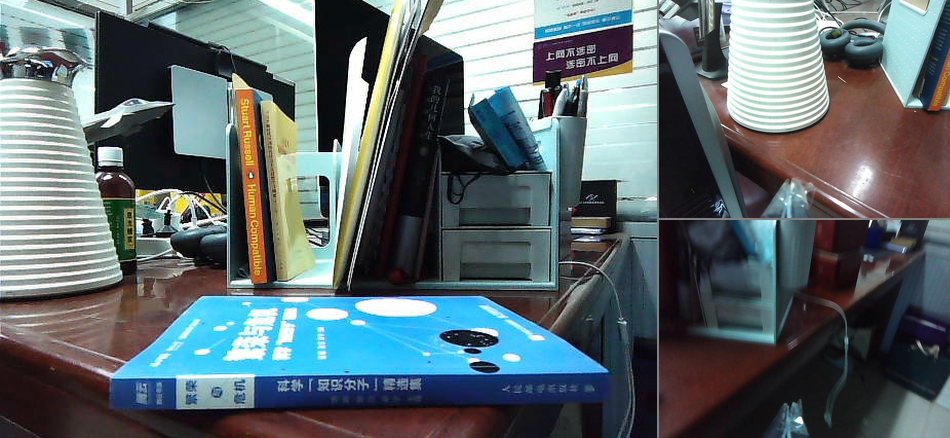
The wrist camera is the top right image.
Are my finger tips less than 15 centimetres off from the white ribbed cone at (777, 68)? (Y/N)
Answer: N
